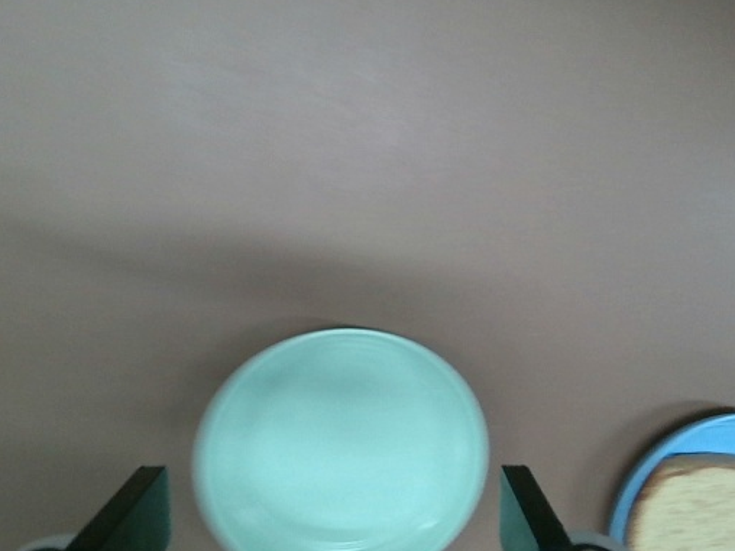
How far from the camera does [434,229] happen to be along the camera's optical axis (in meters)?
0.396

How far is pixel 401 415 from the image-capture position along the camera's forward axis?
1.357ft

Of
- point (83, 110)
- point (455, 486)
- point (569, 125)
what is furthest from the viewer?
point (455, 486)

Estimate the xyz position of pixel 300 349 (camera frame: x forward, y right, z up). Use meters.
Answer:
(0.395, -0.047, -0.051)

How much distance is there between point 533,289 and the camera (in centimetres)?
41.3

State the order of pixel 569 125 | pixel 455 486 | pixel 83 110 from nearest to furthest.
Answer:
1. pixel 83 110
2. pixel 569 125
3. pixel 455 486

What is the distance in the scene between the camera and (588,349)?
42.7 cm

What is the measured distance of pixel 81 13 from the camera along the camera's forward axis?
0.345 meters

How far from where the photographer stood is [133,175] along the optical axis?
0.366 metres

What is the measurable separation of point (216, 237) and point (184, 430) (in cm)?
14.1

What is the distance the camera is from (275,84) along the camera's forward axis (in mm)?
366

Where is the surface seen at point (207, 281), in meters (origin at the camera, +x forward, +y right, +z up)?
(0.385, -0.109, -0.004)

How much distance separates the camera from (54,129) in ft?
1.166

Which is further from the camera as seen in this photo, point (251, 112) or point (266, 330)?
point (266, 330)

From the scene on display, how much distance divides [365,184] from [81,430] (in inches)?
10.34

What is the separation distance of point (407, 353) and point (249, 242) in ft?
0.440

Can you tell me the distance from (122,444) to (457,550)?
270 mm

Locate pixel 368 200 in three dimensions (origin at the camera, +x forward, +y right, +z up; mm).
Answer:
(387, 1, 52)

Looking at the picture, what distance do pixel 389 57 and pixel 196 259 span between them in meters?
0.189

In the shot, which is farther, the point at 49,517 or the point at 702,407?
the point at 702,407

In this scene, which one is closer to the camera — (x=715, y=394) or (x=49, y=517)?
(x=49, y=517)

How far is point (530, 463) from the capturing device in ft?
1.444

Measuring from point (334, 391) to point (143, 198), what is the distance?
186 mm
